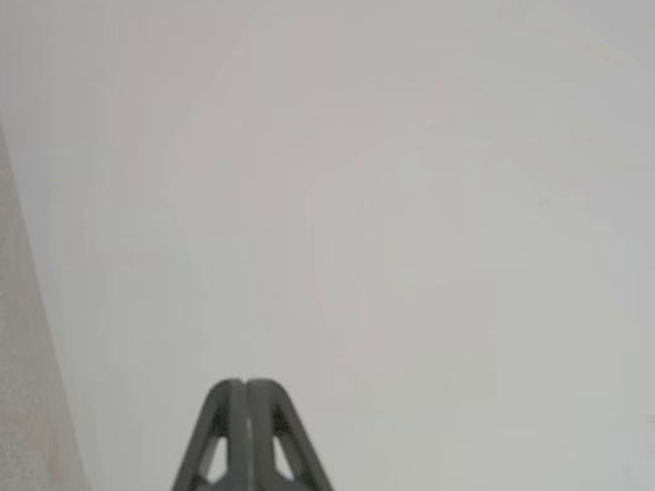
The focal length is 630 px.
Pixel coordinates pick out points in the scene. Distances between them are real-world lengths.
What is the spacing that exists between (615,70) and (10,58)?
49.5 cm

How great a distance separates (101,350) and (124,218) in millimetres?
165

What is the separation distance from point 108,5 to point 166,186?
0.158 m

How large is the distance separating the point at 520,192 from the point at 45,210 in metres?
0.437

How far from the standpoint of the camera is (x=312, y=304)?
63.4cm

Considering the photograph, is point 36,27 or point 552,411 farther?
point 552,411

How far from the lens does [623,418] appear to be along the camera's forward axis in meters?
0.700

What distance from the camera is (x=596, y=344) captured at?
2.164ft

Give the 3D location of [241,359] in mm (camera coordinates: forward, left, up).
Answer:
(659, 92, -121)

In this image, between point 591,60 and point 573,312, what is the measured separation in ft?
0.787

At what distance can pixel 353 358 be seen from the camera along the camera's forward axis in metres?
0.662

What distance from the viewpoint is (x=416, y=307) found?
25.14 inches

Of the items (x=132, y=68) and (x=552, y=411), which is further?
(x=552, y=411)

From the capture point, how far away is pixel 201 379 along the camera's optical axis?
66.7cm

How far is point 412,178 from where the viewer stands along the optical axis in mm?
580

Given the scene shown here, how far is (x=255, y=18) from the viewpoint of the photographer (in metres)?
0.514

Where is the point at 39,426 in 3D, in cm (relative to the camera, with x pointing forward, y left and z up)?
(37.5, 18.4, -11.5)

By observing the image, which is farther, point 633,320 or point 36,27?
point 633,320

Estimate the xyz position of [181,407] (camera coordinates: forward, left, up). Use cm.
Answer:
(68.9, 16.6, -18.3)

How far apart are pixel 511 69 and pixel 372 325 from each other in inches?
10.49

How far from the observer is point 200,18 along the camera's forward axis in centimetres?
51.1
